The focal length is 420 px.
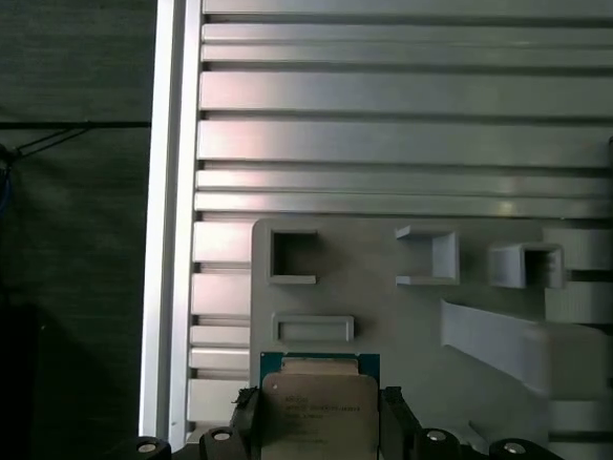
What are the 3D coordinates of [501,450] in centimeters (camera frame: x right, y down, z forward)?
(5.1, 5.8, 10.8)

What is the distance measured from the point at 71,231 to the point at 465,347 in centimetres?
117.6

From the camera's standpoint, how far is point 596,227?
32.3 centimetres

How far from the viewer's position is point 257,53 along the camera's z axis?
333 millimetres

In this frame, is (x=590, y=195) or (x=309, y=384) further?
(x=590, y=195)

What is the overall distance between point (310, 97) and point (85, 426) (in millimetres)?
1181

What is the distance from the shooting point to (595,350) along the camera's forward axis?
6.66 inches

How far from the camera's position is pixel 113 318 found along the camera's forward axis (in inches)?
44.36

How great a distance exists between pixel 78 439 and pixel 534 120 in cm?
130.0

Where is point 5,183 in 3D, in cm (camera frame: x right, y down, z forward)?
(-83.5, -13.0, 112.3)

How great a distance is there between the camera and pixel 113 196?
45.92 inches

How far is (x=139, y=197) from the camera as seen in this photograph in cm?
116.4

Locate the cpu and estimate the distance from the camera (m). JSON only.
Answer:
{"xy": [319, 409], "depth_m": 0.150}

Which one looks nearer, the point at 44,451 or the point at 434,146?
the point at 434,146

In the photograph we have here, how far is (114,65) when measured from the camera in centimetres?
121.1

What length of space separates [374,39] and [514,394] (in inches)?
11.42

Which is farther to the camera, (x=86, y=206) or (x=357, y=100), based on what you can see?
(x=86, y=206)

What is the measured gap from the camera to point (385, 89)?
330 millimetres
